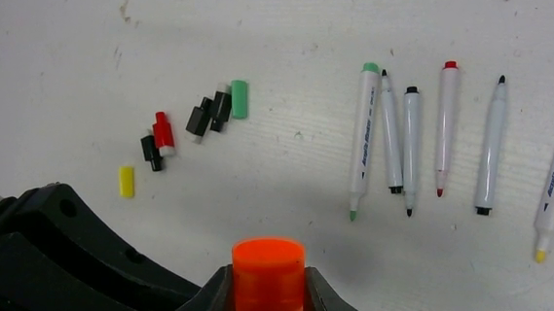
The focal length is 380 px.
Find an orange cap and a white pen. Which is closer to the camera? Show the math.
Orange cap: pixel (268, 264), depth: about 12.9 cm
White pen: pixel (497, 114), depth: about 23.7 cm
Compare the depths: 12.9 < 23.7
Answer: orange cap
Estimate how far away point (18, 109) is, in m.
0.463
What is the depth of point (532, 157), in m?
0.232
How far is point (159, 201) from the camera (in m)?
0.365
